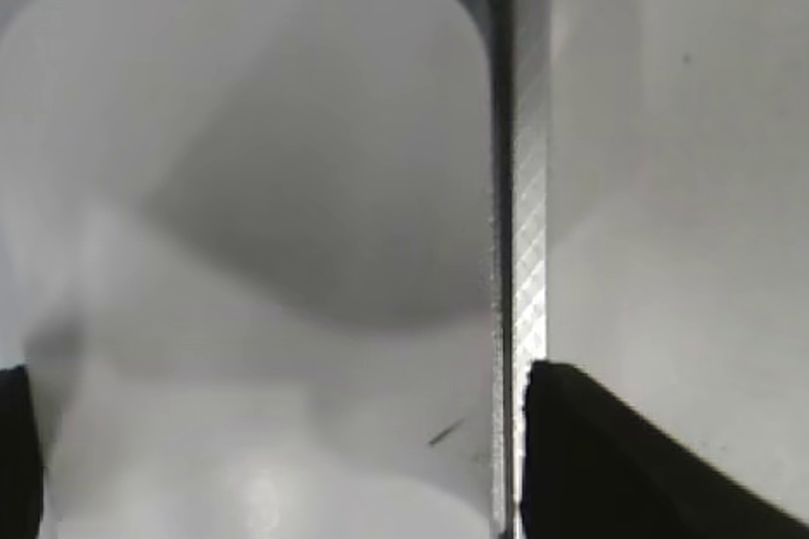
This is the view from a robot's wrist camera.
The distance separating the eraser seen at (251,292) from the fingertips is 2.5 cm.
